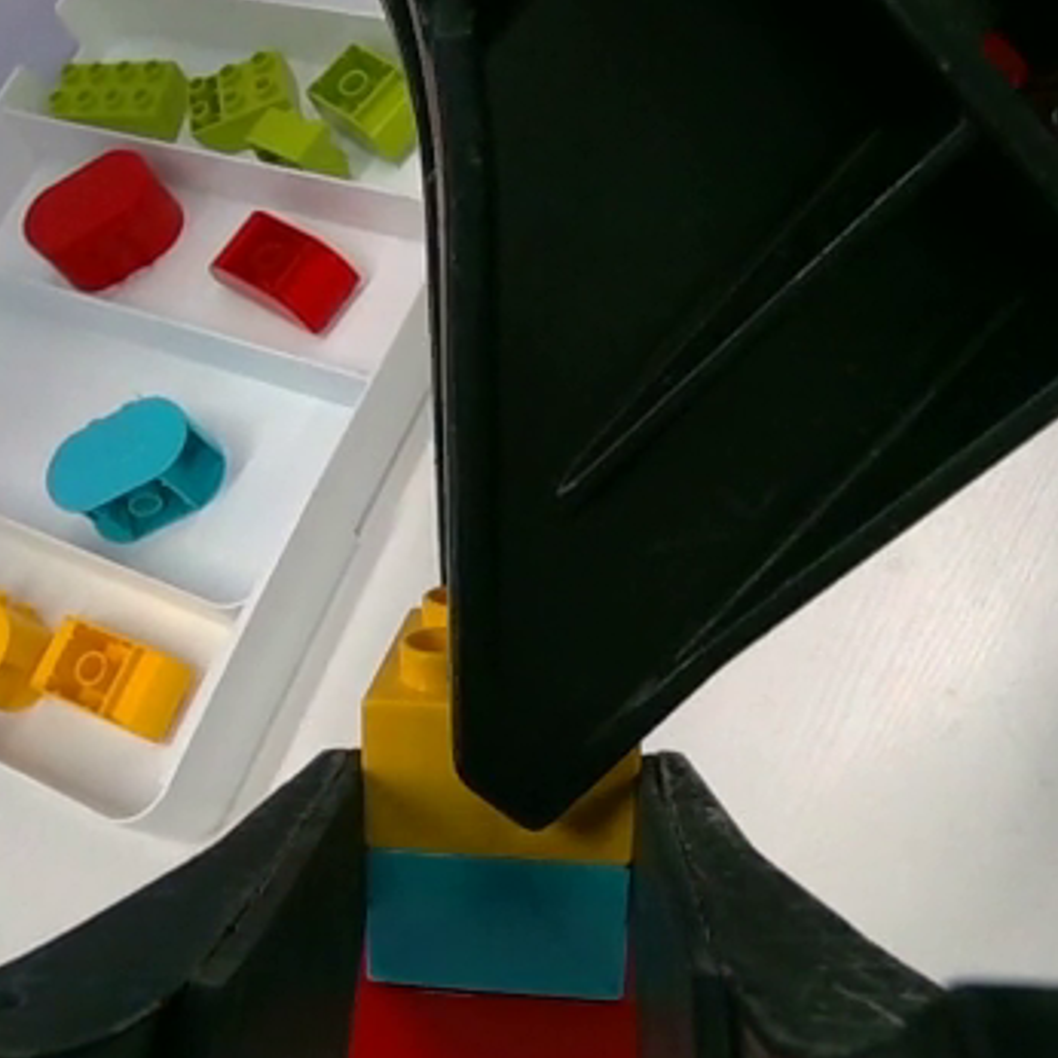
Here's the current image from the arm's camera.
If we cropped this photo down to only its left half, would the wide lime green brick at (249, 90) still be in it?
Yes.
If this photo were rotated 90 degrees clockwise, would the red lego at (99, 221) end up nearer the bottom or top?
Top.
